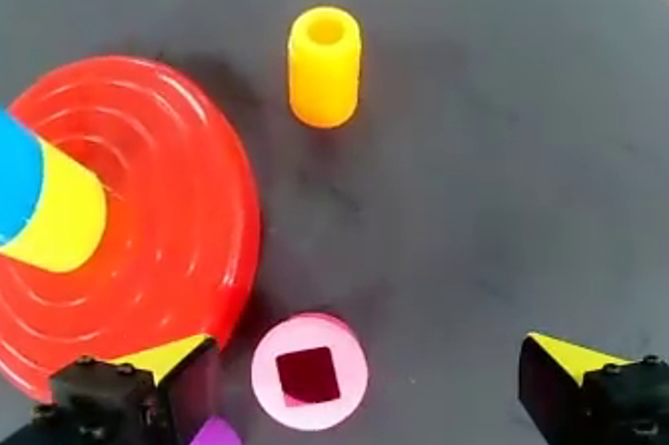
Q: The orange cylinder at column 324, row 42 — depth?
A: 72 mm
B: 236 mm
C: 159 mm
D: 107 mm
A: C
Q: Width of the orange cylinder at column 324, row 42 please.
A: 28 mm.
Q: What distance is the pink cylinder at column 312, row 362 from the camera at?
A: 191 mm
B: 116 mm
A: B
